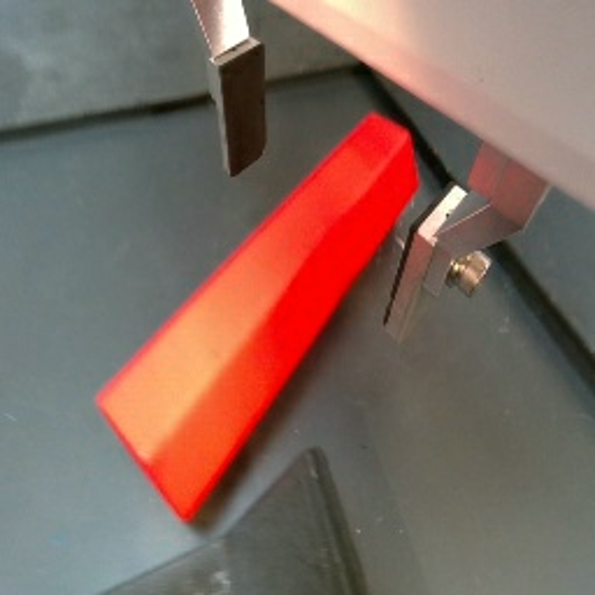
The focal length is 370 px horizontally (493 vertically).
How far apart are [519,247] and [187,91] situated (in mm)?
206

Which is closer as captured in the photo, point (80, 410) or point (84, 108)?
point (80, 410)

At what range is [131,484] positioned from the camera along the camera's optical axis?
0.125 m

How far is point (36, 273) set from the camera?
171 mm

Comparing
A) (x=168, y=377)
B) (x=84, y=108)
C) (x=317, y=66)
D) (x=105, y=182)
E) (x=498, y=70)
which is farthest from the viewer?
(x=317, y=66)

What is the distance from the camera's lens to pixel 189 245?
0.182 meters

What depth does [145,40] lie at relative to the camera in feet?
0.749

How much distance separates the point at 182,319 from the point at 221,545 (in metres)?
0.053

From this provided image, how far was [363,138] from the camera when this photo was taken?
16.6cm

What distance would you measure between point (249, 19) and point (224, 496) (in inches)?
8.87

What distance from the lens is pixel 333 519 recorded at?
0.283 ft

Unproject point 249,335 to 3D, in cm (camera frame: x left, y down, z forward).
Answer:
(1.3, 0.8, 11.3)

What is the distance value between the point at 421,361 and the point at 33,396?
0.510 ft

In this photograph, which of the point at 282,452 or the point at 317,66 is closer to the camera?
the point at 282,452

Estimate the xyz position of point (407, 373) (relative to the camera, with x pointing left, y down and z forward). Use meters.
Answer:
(-0.048, 0.022, 0.149)

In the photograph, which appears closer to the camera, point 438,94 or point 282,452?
point 438,94

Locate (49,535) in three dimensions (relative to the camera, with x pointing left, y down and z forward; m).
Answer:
(0.078, 0.057, 0.117)

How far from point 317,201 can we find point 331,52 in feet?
0.510

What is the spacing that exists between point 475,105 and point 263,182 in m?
0.153

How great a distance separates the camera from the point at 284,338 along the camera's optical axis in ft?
0.403

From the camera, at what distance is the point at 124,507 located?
0.121m

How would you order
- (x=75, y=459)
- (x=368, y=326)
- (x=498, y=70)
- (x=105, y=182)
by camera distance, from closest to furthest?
1. (x=498, y=70)
2. (x=75, y=459)
3. (x=368, y=326)
4. (x=105, y=182)

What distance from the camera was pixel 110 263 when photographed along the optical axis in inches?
6.87
